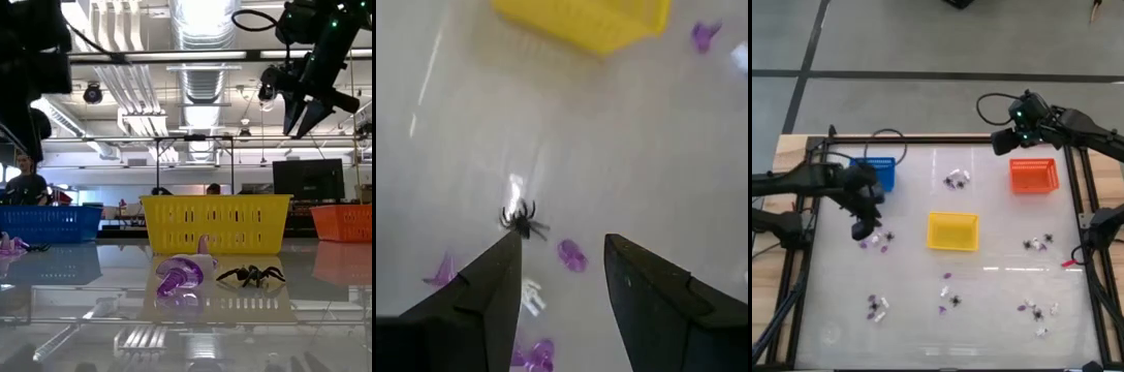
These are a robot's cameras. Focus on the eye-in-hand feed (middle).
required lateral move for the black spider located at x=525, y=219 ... Left
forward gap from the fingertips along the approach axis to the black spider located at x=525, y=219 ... 104 millimeters
